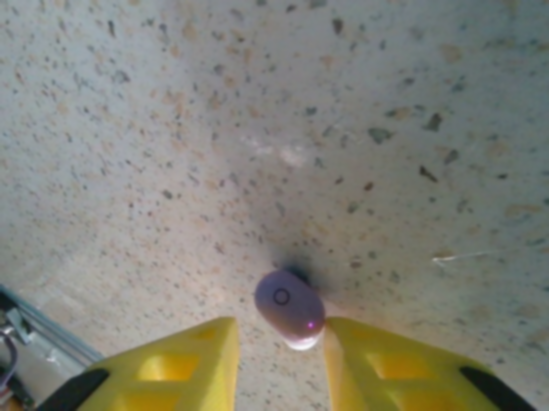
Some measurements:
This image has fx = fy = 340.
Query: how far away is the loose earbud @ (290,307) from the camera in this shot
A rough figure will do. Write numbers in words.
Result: nine centimetres
